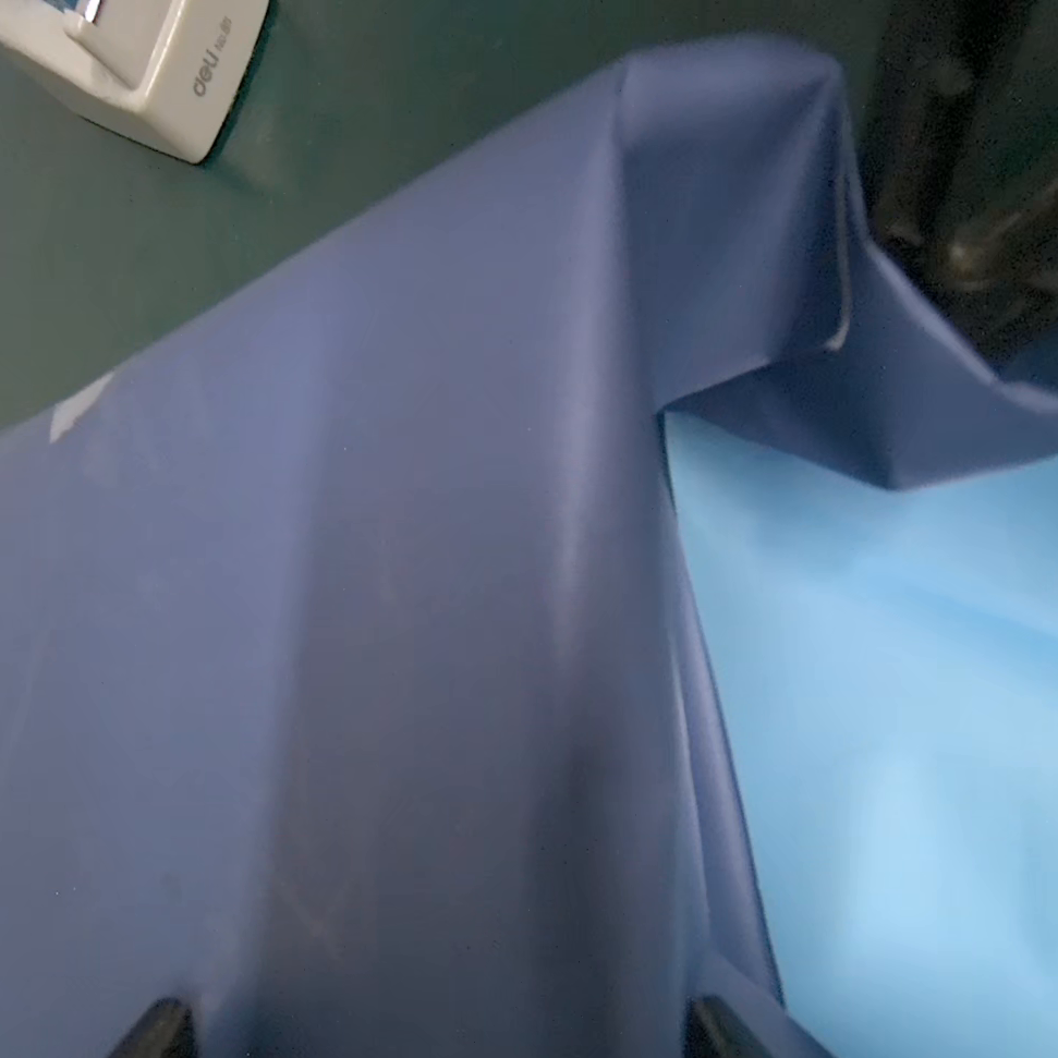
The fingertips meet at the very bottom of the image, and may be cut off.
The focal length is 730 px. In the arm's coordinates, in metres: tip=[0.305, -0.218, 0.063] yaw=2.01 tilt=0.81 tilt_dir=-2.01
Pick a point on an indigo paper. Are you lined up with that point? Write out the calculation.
Indigo paper: at (308, 568)
Where the gripper would land if it went straight down: (433, 1055)
Gap right in the picture ≈ -0.007 m
Gap up in the picture ≈ 0.058 m
Picture right, in the arm's axes = (cos(yaw), sin(yaw)) = (cos(2.01), sin(2.01)) = (-0.425, 0.905)
Picture up, in the arm's axes = (-sin(yaw), cos(yaw)) = (-0.905, -0.425)
Move = gap right * picture right + gap up * picture up = -0.007 * (-0.425, 0.905) + 0.058 * (-0.905, -0.425) = (-0.050, -0.031) m
New position = tip + move = (0.305, -0.218) + (-0.050, -0.031) = (0.255, -0.249) m
Length of the move = sqrt((-0.050)^2 + (-0.031)^2) = 0.059 m
Lined up (within 0.02 m)? 0.059 >= 0.02, so no
